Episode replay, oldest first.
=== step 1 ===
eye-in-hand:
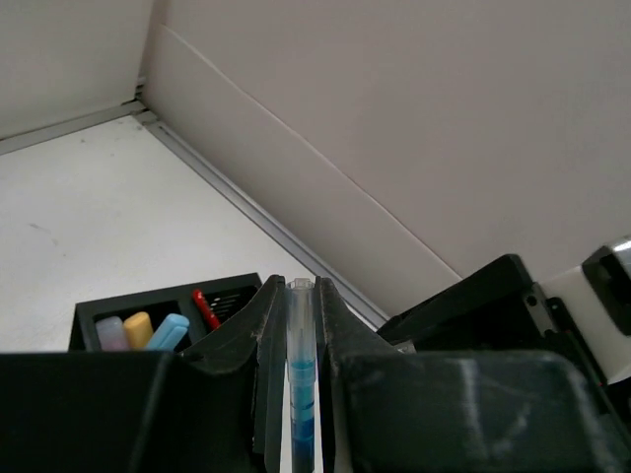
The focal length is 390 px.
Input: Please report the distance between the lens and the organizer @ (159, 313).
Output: Somewhere near 38.2 centimetres.
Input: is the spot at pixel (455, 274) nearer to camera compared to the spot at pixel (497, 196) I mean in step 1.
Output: No.
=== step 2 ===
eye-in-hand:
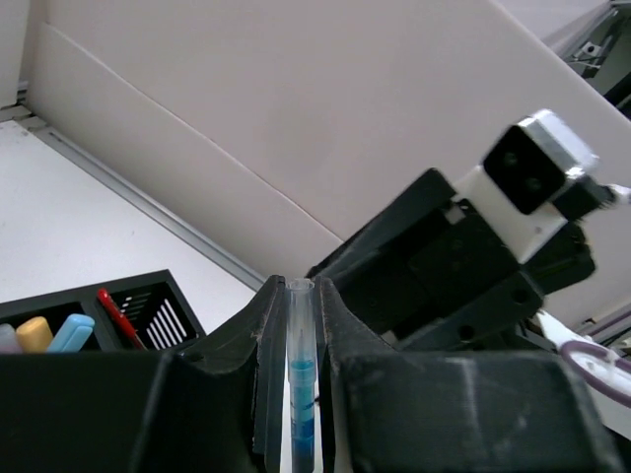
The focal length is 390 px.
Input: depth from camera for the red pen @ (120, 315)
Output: I'd say 38.5 centimetres.
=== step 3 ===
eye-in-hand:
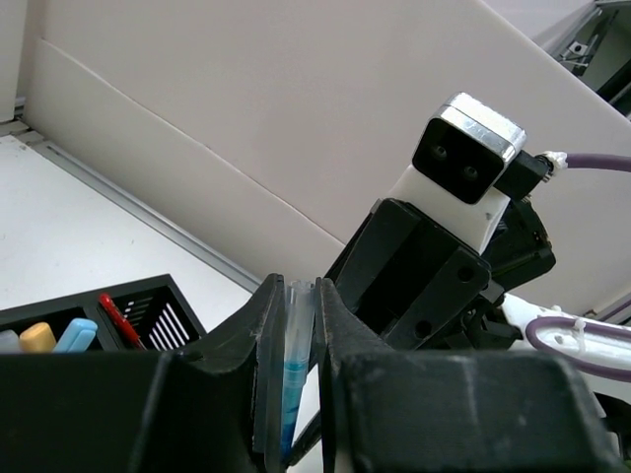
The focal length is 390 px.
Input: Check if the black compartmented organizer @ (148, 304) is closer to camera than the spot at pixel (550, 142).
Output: Yes.
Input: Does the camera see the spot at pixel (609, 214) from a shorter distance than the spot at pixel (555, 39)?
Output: Yes.
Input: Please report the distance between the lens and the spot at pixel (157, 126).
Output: Roughly 64.8 centimetres.
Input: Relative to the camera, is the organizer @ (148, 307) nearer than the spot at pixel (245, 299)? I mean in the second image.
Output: Yes.
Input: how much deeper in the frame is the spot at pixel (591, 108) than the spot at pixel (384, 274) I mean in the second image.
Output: About 27.5 centimetres further away.
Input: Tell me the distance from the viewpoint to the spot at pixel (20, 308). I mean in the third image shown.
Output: I'd estimate 33.1 centimetres.
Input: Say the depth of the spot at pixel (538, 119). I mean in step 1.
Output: The depth is 49.1 centimetres.
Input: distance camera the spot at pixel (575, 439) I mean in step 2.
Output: Around 3.0 centimetres.
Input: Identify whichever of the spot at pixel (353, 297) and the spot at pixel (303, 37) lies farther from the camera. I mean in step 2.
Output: The more distant is the spot at pixel (303, 37).
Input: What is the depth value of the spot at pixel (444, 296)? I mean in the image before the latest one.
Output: Roughly 22.0 centimetres from the viewpoint.
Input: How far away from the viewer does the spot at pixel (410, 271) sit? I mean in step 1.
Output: Around 68.2 centimetres.
